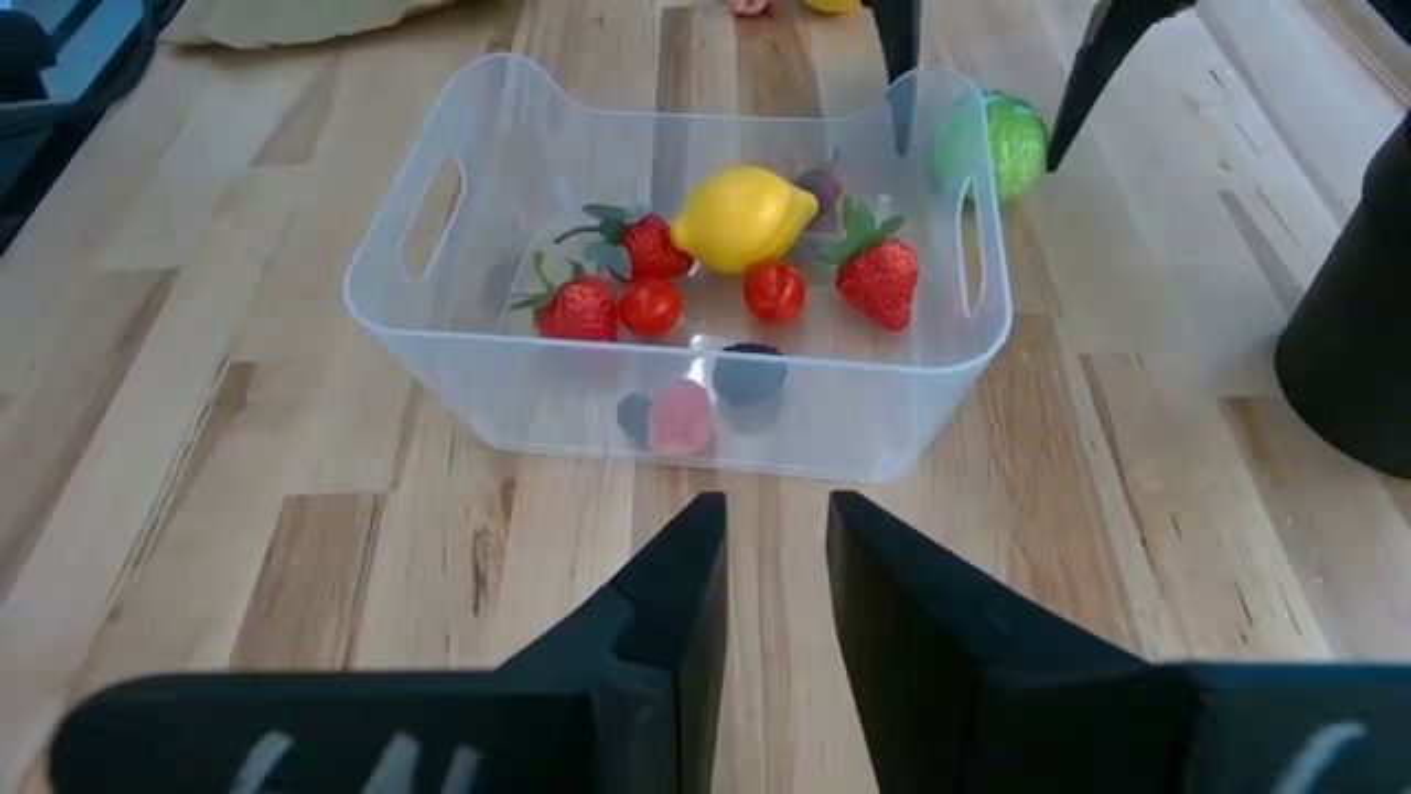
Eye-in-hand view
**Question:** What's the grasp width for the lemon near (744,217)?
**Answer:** 4.4cm or so.

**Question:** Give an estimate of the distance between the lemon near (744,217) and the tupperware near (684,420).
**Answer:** Roughly 8.8cm.

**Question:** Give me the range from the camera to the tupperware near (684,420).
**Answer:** Looks like 23.9cm.

